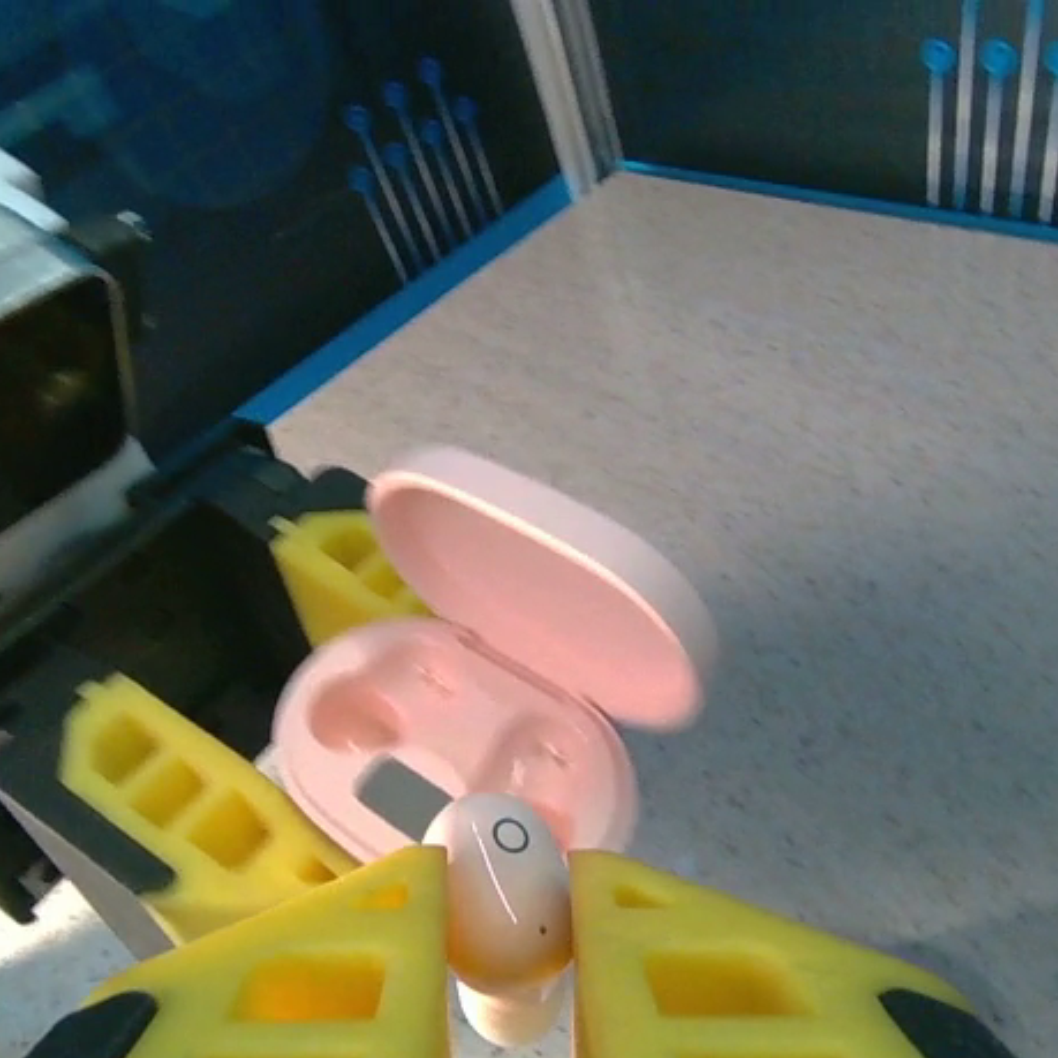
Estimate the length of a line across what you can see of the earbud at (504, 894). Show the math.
Actual size ≈ 2.9 cm
Endpoints: (481, 794), (536, 1034)
Size in pixels = √((536 - 481)² + (1034 - 794)²) = 246 px
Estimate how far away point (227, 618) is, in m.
0.198
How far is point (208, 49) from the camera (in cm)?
60.2
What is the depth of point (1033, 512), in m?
0.399
